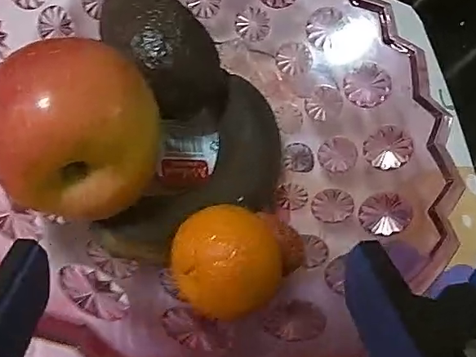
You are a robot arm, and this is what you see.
**Question:** In OpenGL-style texture coordinates with v = 0 at the bottom of the image, which has the smaller v, the orange at x=227, y=271 or the dark avocado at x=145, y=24?
A. the dark avocado B. the orange
**Answer:** B

**Question:** Printed on a clear overhead transparency and flipped over, which side of the orange at x=227, y=271 would the dark avocado show up on, left or right?
A. right B. left
**Answer:** A

**Question:** If the orange at x=227, y=271 tows the red apple behind it, which way is the pair heading in the image, right or left?
A. right B. left
**Answer:** A

**Question:** If a tool sweeps the red apple rightward in the camera image, does the red apple get closer to the dark avocado?
A. no B. yes
**Answer:** B

**Question:** If a flash went off at the camera, which object would its light reach last, the red apple or the dark avocado?
A. the red apple B. the dark avocado
**Answer:** B

**Question:** Compared with the red apple, does the orange at x=227, y=271 have more room between it and the photo's top edge?
A. no B. yes
**Answer:** B

